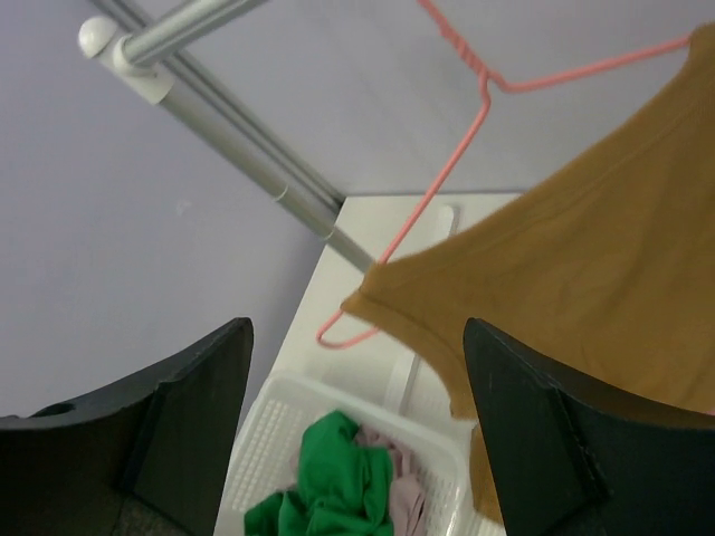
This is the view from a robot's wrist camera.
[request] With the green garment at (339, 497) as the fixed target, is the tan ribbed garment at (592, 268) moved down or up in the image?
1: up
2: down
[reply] 2
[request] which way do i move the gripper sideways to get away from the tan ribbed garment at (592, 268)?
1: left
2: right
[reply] 1
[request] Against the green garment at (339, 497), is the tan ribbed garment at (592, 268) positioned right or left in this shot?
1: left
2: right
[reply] 2
